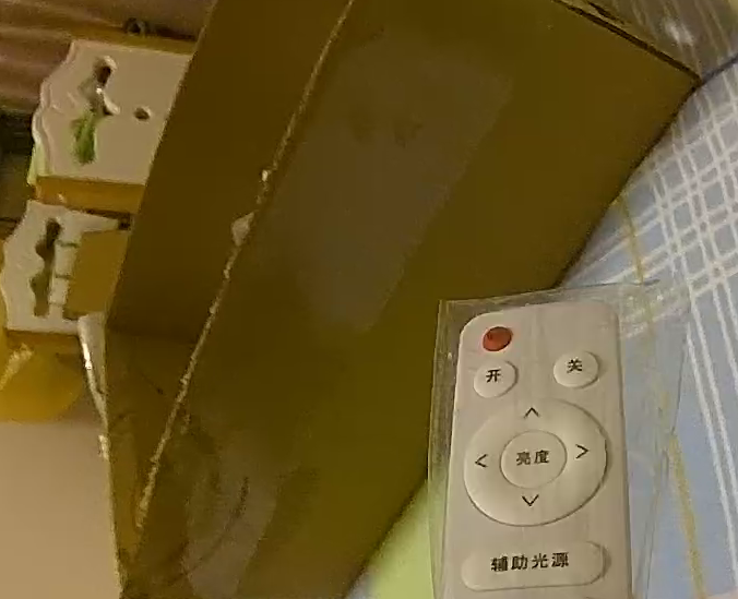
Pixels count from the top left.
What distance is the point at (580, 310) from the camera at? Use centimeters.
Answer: About 16.0cm from the camera.
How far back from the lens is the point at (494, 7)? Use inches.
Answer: Around 9.3in.
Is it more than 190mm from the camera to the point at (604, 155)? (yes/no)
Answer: Yes.
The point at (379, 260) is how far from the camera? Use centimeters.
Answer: 28.8cm or so.
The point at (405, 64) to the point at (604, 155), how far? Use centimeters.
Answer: It's about 8.5cm.
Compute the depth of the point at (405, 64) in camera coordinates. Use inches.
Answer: Somewhere near 9.5in.
